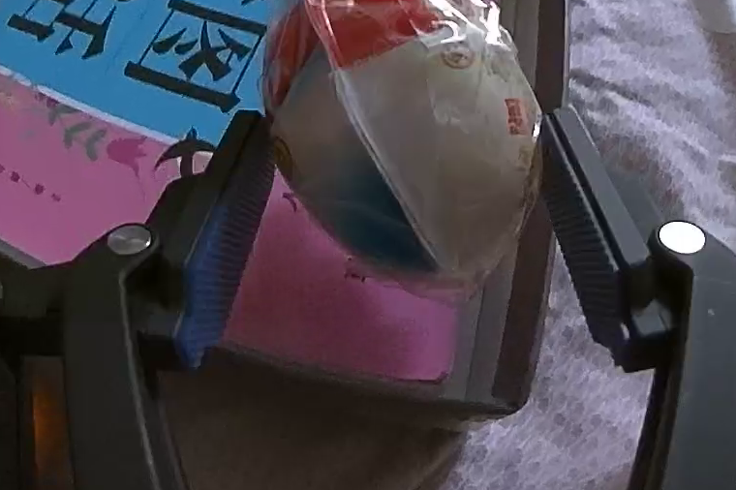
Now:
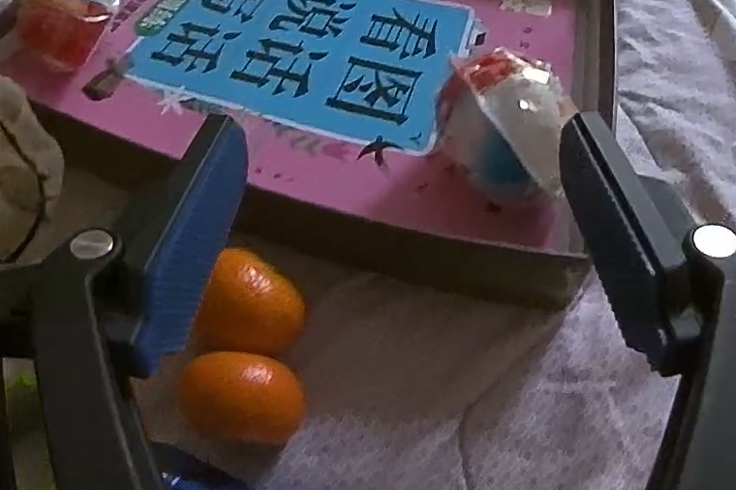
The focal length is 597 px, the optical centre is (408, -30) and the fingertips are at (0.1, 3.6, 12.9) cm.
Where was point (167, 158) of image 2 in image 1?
out of view
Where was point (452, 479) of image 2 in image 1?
out of view
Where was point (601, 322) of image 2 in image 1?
[522, 461]
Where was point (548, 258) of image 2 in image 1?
[435, 402]
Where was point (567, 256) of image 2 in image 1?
[464, 401]
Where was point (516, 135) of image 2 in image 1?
[390, 142]
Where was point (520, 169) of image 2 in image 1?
[395, 212]
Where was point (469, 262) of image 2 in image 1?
[313, 381]
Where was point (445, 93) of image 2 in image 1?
[279, 52]
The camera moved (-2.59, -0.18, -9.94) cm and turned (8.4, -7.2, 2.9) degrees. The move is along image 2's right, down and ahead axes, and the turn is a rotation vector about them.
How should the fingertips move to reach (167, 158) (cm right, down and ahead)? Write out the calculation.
In image 1: out of view, so can't triangulate
Estimated depth ≈ 19.9 cm
Right of the camera ≈ -8.9 cm
Down from the camera ≈ 6.9 cm
From the fingertips = (right, down, depth) - fingertips = (-8.9, 6.9, 19.9) - (0.1, 3.6, 12.9) = (-9.0, 3.3, 7.0) cm
Is that point where the fingertips would close? no
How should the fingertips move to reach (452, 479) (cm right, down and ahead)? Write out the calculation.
In image 1: out of view, so can't triangulate
Estimated depth ≈ 13.2 cm
Right of the camera ≈ 1.4 cm
Down from the camera ≈ 15.6 cm
From the fingertips = (right, down, depth) - fingertips = (1.4, 15.6, 13.2) - (0.1, 3.6, 12.9) = (1.3, 12.0, 0.3) cm
Is that point where the fingertips would close? no
